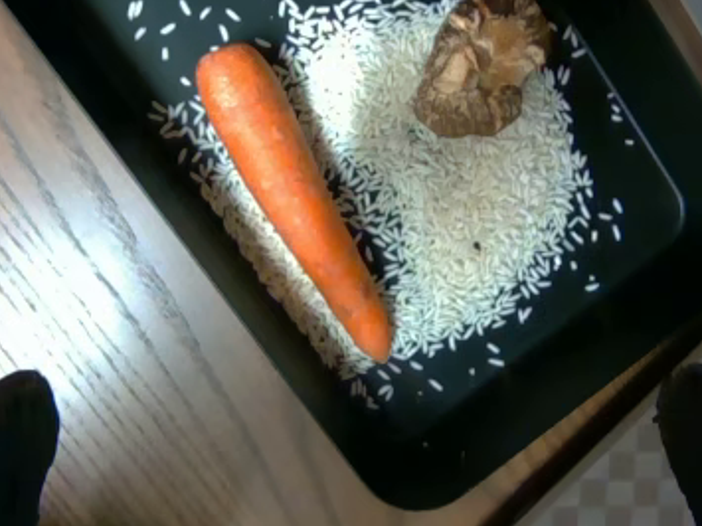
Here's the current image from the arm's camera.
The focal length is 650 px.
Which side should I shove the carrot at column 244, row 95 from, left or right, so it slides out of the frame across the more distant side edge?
left
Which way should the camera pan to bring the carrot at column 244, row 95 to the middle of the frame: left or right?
left
